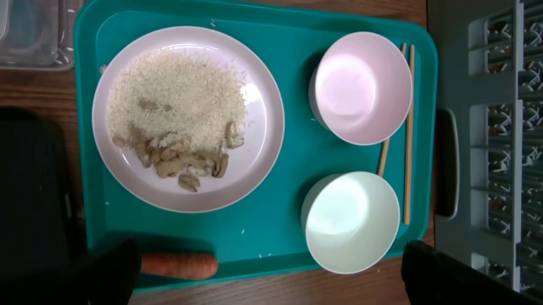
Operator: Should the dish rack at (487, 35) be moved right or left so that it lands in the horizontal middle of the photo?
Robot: Left.
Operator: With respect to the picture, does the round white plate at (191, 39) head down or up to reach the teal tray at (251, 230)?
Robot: Down.
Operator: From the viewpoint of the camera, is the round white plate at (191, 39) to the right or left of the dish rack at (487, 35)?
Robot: Left.
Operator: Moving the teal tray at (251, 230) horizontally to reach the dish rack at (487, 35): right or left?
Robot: Right.
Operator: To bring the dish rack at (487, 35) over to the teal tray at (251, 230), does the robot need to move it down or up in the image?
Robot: Down.
